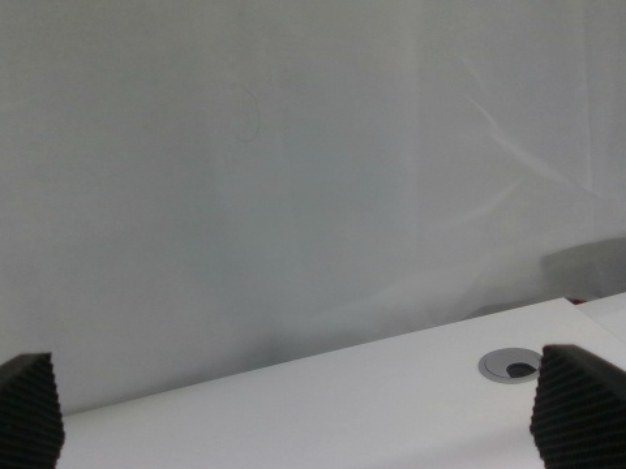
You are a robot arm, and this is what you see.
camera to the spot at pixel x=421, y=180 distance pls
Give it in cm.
62.8 cm
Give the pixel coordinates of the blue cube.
I can't see the blue cube here.
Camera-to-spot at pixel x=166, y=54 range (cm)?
53.0 cm
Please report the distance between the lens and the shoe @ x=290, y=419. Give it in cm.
I can't spot any shoe.
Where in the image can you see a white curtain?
x=187, y=170
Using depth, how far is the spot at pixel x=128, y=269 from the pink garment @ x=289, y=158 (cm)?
I can't find the pink garment in this picture.
